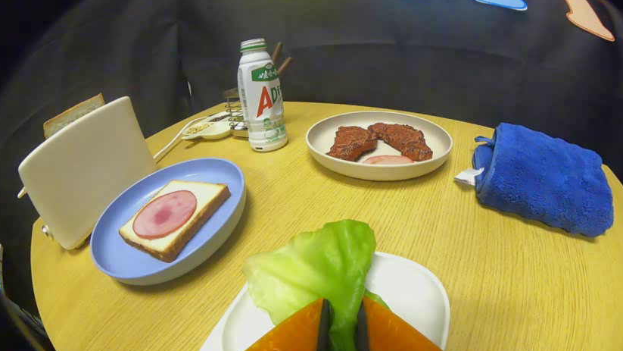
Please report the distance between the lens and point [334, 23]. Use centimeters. 59 centimeters.
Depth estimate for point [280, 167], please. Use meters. 0.37 meters.
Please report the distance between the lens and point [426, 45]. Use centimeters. 51 centimeters.
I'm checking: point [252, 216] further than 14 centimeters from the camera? Yep.
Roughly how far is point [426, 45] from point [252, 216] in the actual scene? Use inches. 24 inches.
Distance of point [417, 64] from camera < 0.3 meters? Nope.
